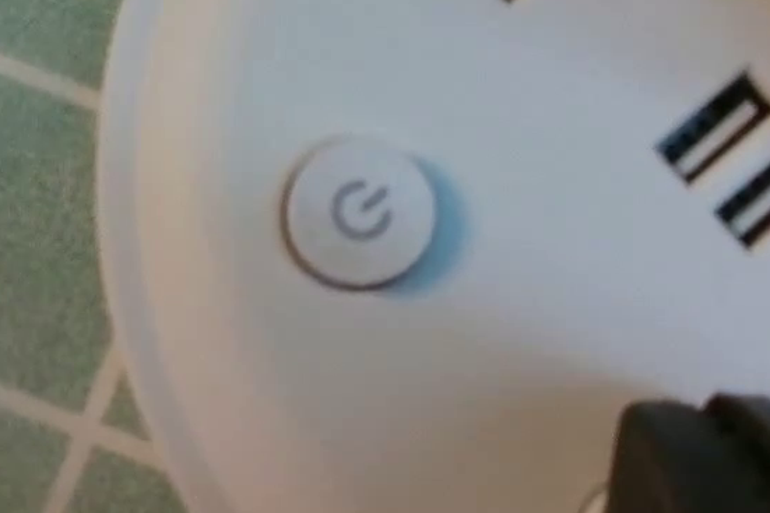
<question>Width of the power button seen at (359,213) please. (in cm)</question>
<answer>1.5 cm</answer>
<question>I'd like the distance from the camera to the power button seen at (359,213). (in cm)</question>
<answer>12.5 cm</answer>
